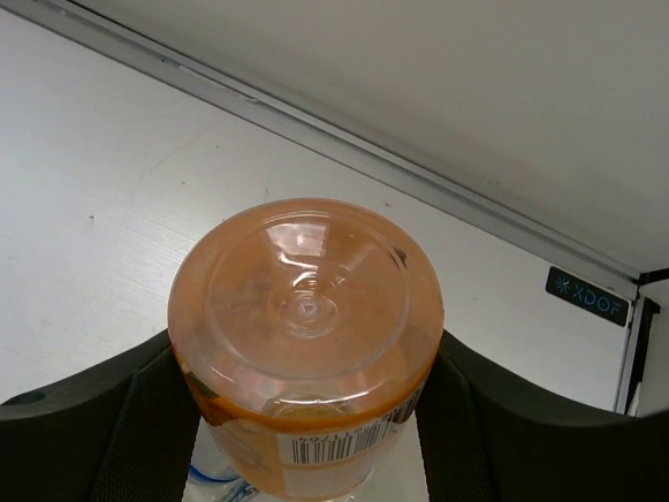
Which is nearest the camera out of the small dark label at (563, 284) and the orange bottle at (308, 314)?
the orange bottle
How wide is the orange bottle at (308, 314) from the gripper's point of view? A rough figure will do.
0.07 m
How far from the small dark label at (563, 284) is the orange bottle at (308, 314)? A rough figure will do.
0.50 m
